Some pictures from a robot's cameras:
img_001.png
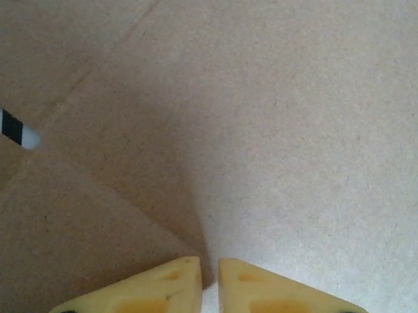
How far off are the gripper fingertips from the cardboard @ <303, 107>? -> 5.6cm.
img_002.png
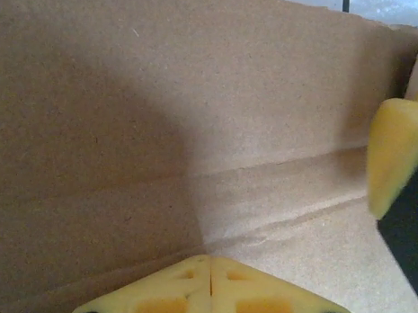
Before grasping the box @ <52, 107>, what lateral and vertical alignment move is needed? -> Left by 3.2cm / up by 4.7cm.
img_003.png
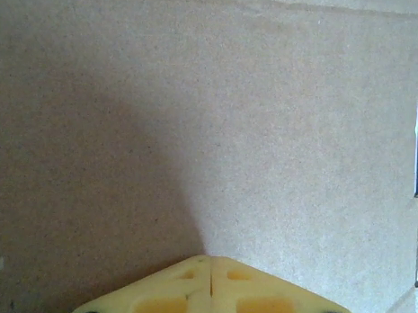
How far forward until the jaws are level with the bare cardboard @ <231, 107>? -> 2.3cm.
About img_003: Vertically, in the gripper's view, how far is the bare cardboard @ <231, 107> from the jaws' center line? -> Up by 3.8cm.
